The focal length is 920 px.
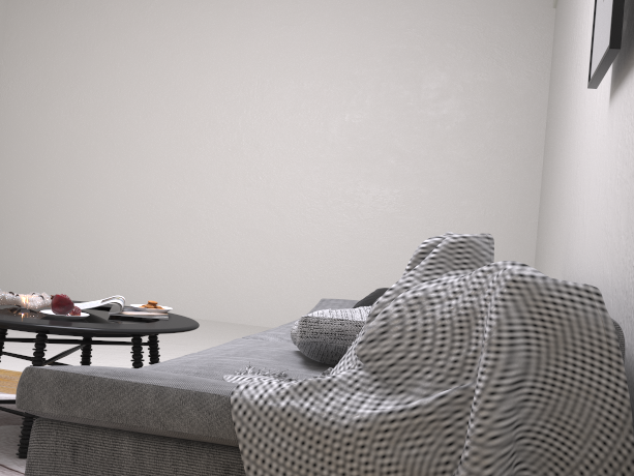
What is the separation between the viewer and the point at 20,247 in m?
8.53

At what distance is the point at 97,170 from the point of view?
841 cm

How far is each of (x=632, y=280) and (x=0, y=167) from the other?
752cm

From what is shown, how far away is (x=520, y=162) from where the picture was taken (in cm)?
768

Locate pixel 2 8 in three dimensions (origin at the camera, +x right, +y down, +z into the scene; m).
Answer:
(-2.99, -2.18, 8.54)

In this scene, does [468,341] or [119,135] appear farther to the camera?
[119,135]

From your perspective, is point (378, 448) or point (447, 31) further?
point (447, 31)

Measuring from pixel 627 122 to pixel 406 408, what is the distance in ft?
4.03

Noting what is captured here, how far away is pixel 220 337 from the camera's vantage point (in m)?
6.90

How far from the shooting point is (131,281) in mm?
8314

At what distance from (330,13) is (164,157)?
6.47 ft

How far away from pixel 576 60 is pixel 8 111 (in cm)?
585

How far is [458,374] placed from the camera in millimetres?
1606

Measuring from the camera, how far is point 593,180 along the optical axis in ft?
10.6

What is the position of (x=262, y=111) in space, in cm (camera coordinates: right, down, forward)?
(-49, -113, 812)

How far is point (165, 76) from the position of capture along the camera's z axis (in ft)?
27.2

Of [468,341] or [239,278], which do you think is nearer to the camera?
[468,341]

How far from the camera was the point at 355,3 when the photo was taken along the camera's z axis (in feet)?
26.2

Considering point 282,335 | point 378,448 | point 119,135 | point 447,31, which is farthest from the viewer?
point 119,135

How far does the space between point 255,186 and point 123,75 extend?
1655 mm

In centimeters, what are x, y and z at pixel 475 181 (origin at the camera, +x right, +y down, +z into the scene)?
(133, -48, 775)

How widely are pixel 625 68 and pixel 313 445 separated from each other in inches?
60.3

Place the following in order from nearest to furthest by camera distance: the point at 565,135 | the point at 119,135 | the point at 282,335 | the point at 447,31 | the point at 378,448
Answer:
the point at 378,448, the point at 282,335, the point at 565,135, the point at 447,31, the point at 119,135
